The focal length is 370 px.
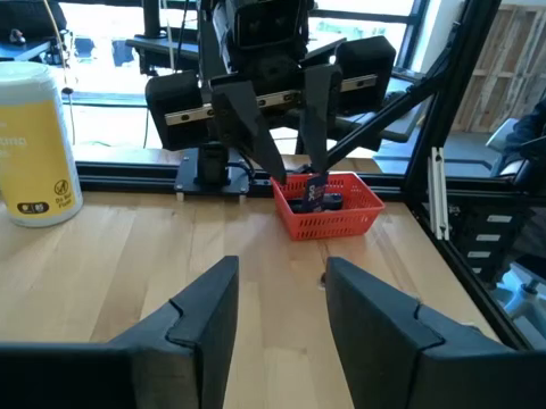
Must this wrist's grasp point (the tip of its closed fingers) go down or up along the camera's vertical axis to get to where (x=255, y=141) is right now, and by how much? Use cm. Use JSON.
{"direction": "up", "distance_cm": 6.3}

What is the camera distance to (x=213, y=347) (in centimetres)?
6.8

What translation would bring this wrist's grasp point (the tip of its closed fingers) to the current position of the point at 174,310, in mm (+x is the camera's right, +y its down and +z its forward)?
(-21, 0, -41)

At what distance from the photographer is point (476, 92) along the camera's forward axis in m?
3.485

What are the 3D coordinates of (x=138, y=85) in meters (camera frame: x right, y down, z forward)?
(-1.200, -1.056, 3.193)

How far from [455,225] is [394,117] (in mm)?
267

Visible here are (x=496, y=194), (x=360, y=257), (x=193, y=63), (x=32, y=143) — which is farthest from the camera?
(x=193, y=63)

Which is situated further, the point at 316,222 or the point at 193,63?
the point at 193,63

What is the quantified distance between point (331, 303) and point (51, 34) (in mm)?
2269

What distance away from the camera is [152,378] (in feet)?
0.125

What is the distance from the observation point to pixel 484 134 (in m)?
3.641

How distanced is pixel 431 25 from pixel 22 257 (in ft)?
11.876

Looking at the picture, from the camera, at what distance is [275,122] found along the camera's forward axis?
314mm

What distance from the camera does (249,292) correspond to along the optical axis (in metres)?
0.465

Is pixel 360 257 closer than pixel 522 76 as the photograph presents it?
Yes

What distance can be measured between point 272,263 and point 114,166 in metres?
0.352

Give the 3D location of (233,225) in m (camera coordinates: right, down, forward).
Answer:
(-0.063, 0.033, 0.576)

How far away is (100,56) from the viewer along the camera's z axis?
3032mm

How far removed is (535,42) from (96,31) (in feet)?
11.966

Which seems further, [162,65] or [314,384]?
[162,65]

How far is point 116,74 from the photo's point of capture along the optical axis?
123.15 inches

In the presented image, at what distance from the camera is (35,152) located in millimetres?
462

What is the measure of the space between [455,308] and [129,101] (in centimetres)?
323.7

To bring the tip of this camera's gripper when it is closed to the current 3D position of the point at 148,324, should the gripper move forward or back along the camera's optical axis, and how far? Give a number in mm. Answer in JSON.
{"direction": "back", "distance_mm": 47}

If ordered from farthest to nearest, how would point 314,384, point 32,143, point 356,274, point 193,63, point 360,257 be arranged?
point 193,63, point 360,257, point 32,143, point 314,384, point 356,274

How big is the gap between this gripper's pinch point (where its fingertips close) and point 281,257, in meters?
0.421

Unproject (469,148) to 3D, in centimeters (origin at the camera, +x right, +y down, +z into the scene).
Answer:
(168.4, -48.5, 329.3)
